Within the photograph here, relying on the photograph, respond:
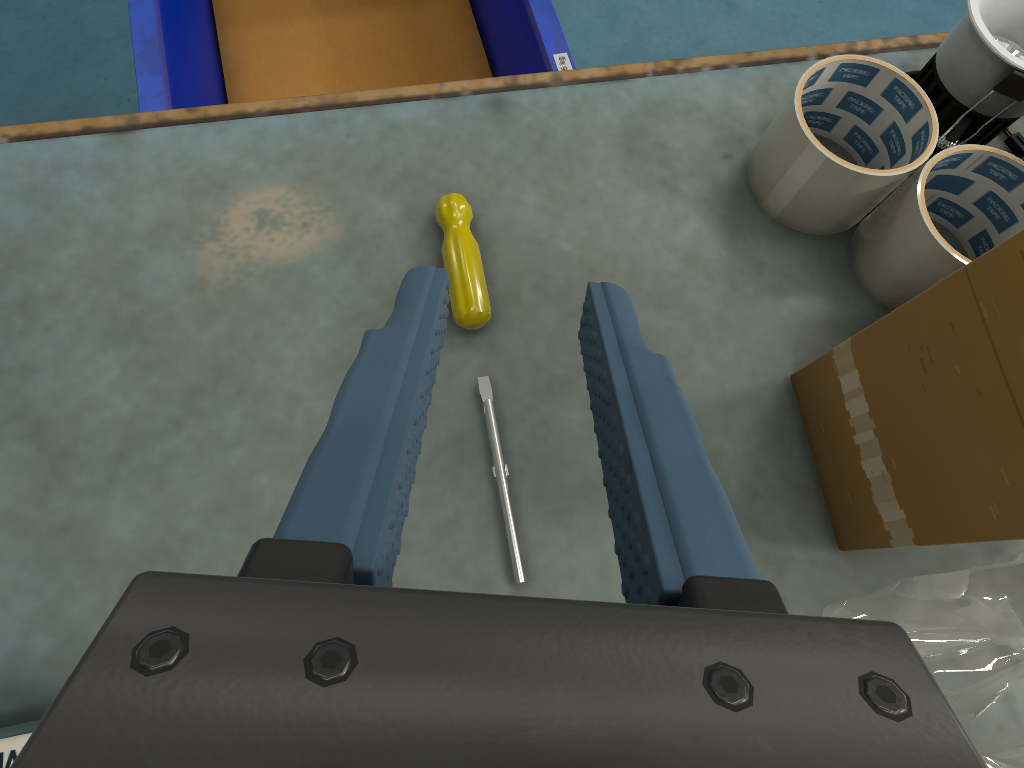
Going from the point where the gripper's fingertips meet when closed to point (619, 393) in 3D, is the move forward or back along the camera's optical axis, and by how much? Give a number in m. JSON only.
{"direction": "back", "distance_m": 0.049}

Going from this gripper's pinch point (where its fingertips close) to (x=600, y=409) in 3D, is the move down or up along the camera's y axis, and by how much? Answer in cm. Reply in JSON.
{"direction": "down", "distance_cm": 2.8}

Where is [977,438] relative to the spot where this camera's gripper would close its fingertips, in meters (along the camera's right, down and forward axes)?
(0.173, 0.043, 0.060)

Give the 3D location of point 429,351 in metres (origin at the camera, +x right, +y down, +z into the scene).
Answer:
(-0.017, -0.007, 0.127)

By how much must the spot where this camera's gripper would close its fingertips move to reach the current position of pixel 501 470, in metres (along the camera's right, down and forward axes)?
(-0.007, 0.068, 0.152)

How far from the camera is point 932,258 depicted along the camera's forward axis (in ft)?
1.062

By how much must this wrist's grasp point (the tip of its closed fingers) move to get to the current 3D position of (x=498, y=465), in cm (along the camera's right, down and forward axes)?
(-0.8, 6.5, 15.3)

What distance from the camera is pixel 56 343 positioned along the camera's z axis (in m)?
0.329

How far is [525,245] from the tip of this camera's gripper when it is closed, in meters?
0.209

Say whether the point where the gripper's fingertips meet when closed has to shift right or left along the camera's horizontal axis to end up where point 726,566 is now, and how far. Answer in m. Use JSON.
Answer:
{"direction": "right", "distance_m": 0.028}

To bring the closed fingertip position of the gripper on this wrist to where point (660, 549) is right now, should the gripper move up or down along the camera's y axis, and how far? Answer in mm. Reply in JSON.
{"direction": "down", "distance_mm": 45}

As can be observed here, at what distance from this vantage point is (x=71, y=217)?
352 mm

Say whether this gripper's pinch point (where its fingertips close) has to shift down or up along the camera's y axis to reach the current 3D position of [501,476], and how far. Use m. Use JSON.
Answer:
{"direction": "down", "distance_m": 0.071}

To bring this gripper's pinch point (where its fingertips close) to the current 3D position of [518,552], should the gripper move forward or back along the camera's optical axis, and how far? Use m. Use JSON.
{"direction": "forward", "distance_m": 0.140}

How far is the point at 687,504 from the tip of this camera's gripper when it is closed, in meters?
0.089

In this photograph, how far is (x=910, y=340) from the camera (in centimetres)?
25.5

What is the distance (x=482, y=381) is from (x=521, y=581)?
10.7 centimetres

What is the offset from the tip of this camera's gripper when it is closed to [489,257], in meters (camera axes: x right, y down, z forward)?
(-0.014, -0.053, 0.196)
